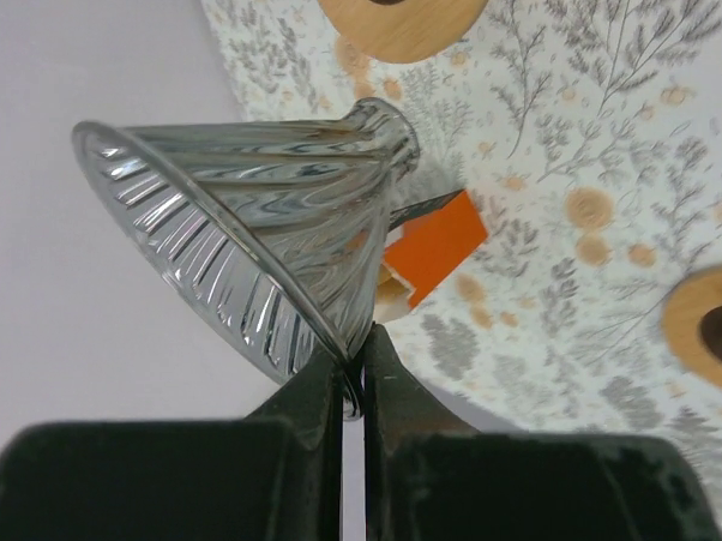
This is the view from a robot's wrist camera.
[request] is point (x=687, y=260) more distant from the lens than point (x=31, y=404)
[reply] no
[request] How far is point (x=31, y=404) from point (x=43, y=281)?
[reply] 15.3 centimeters
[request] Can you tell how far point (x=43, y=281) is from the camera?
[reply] 53.6 centimeters
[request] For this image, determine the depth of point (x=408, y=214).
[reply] 49.5 centimeters
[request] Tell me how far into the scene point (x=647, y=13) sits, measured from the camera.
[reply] 28.3 centimeters
